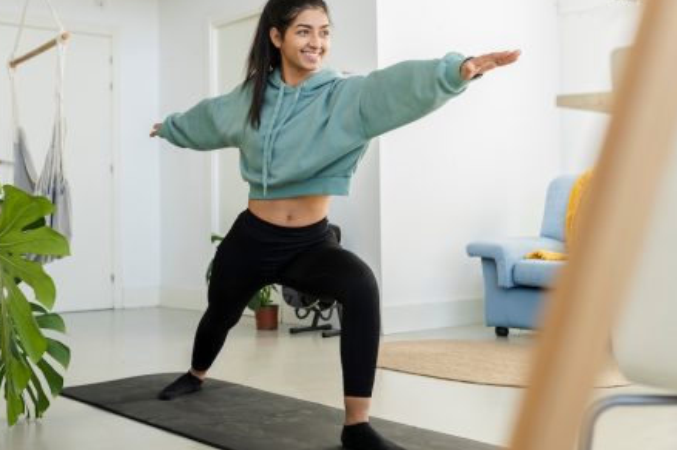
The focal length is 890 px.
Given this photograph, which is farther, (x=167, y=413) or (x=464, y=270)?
(x=464, y=270)

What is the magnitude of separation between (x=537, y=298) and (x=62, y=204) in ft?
8.28

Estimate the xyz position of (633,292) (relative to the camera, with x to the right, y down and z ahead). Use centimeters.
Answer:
(37, 8, 115)

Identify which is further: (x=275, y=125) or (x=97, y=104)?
(x=97, y=104)

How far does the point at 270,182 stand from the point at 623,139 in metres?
2.41

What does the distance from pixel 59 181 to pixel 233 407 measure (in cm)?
192

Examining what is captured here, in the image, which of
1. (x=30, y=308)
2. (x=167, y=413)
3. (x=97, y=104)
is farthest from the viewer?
(x=97, y=104)

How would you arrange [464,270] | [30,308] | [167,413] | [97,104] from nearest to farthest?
[30,308]
[167,413]
[464,270]
[97,104]

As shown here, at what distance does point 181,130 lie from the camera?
3282mm

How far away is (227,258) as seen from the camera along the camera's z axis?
2.90 metres

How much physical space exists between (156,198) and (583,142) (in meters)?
3.42

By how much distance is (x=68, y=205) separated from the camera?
4.50 meters

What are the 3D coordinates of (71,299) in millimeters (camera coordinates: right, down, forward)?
(-2080, 584, 6865)

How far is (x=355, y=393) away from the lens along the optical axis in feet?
8.24

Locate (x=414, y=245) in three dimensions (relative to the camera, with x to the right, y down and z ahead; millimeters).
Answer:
(459, 126, 5452)

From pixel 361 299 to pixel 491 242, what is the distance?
2.64 meters

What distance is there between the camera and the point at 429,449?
2550 mm

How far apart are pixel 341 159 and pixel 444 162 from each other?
2895mm

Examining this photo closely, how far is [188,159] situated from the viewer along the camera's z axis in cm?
697

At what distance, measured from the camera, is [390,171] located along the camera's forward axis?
5.32 meters

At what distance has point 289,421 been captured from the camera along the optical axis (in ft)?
9.45

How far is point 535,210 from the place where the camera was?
20.1 feet

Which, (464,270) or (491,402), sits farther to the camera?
(464,270)
